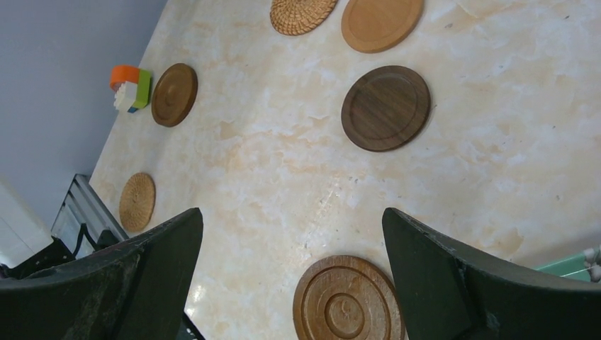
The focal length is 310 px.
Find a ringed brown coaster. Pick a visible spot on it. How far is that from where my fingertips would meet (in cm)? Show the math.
Where the fingertips would meet: pixel (292, 214), depth ≈ 14.9 cm
Ringed brown coaster: pixel (387, 100), depth ≈ 30.5 cm
Forward = object depth − fingertip depth = 30.5 − 14.9 = 15.6 cm
Right of the fingertips ≈ 9.0 cm
Down from the fingertips ≈ -9.2 cm
Straight-line distance = √(forward² + right² + down²) = √(15.6² + 9.0² + (-9.2)²) = 20.2 cm
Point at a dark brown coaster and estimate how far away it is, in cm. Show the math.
Location: (173, 95)
Edge pixels: (164, 125), (184, 64)
Span in the image = √((184 − 164)² + (125 − 64)²) = 64 px
True span ≈ 10.7 cm
Distance = focal length × true span ÷ span in the image = 310 × 10.7 ÷ 64 = 51.8 cm
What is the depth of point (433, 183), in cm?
27.2
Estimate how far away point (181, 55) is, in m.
0.535
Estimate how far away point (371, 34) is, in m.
0.329
